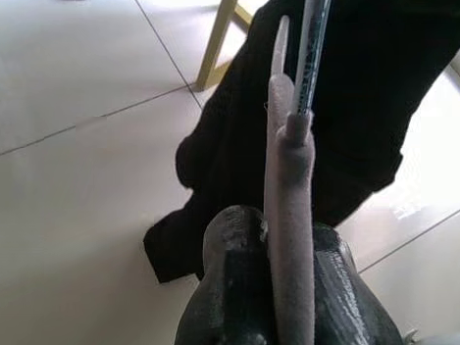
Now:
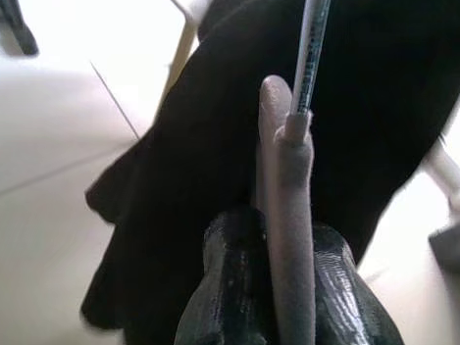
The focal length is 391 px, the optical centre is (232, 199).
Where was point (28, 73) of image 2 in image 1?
[80, 16]
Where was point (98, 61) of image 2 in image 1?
[147, 3]
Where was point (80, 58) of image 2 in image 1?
[129, 0]
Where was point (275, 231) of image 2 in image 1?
on the gripper
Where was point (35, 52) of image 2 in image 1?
out of view
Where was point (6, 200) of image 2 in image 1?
[60, 141]
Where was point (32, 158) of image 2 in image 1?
[84, 101]
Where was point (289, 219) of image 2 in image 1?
on the gripper
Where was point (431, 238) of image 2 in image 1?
out of view
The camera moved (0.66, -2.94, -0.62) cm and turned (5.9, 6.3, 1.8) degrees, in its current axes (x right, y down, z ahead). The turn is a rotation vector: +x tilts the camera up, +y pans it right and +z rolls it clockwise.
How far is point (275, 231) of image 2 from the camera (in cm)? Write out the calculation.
Match in image 1: it moves with the camera, so can't triangulate
Depth ≈ 6.3 cm
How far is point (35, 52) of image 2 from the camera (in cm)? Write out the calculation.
Match in image 1: out of view, so can't triangulate
Depth ≈ 97.3 cm
